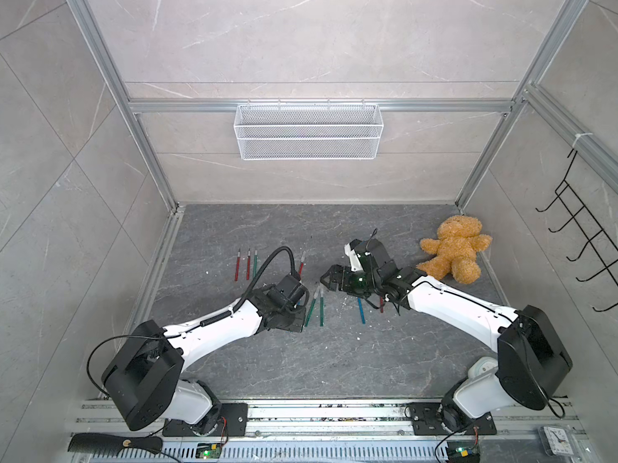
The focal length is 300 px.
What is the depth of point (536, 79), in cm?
86.8
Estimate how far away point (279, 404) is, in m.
0.78
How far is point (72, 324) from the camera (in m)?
0.74
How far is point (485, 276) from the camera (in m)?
1.03
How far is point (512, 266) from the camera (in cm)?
98.7
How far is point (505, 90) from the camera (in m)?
0.92
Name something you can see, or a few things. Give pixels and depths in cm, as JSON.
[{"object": "white wire mesh basket", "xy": [261, 136], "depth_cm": 89.6}, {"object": "green carving knife", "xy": [309, 313], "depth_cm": 93.5}]
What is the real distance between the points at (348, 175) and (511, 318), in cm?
79.7
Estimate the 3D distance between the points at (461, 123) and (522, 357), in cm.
82.1
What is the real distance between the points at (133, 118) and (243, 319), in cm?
77.2
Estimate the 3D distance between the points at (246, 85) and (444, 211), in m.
0.89
